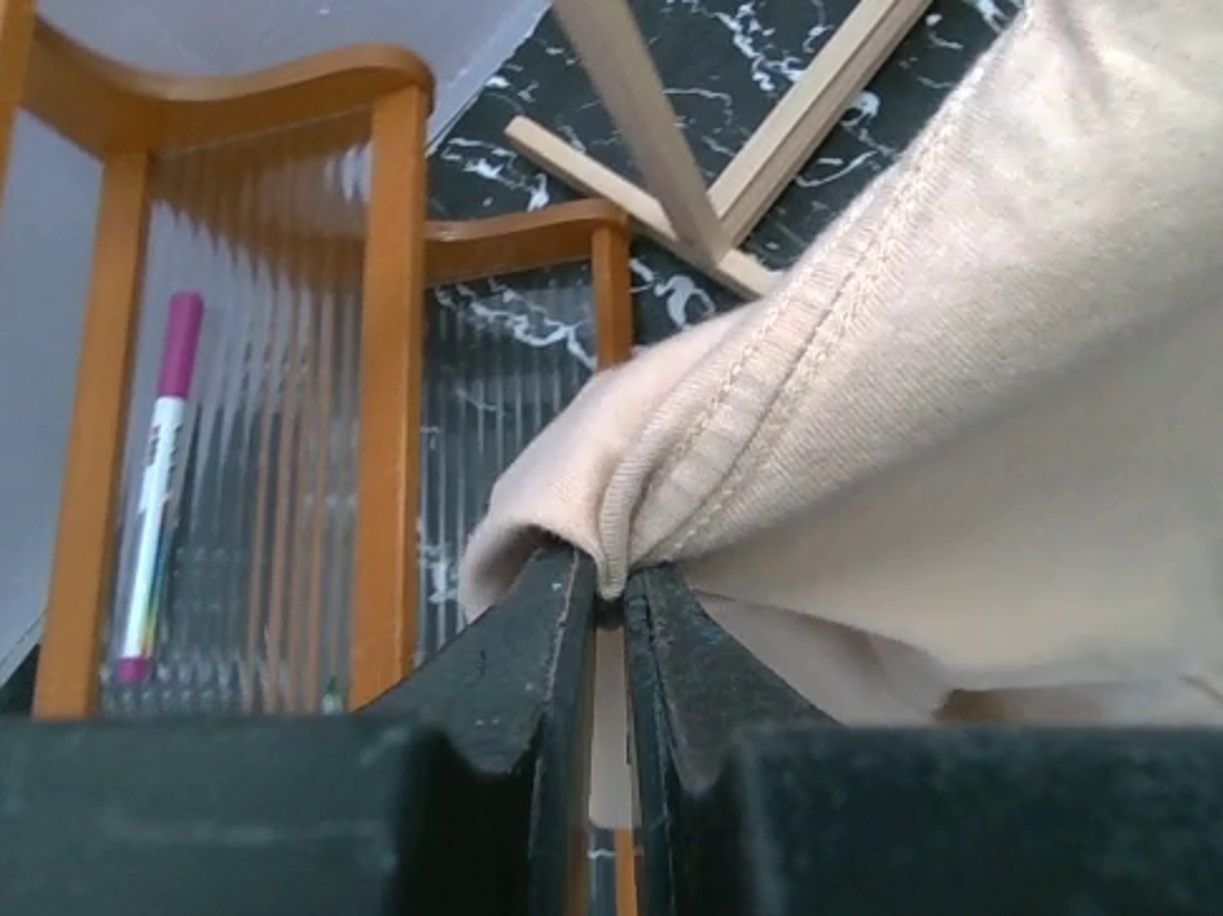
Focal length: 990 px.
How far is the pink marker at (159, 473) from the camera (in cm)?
35.8
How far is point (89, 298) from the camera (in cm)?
38.6
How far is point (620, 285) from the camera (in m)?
0.480
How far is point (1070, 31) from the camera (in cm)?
12.5
